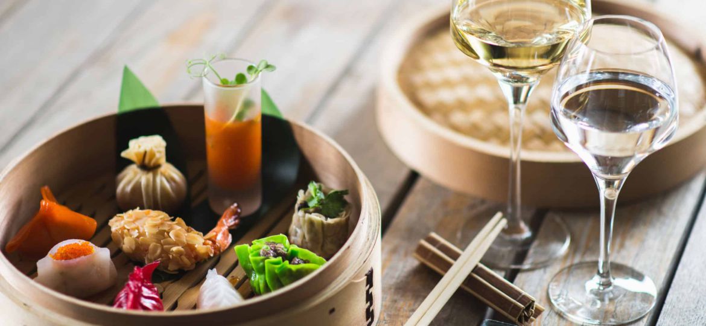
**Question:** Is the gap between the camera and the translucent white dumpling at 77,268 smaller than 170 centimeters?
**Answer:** Yes

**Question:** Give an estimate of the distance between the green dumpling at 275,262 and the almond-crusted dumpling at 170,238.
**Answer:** 8.2 centimeters

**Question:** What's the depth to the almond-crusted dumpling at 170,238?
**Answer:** 78.8 centimeters

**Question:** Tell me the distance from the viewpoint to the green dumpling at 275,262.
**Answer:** 74.8 centimeters

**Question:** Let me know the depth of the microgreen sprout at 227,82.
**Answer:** 82.3 centimeters

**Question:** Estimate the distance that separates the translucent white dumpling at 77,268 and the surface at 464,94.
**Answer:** 38.9 centimeters

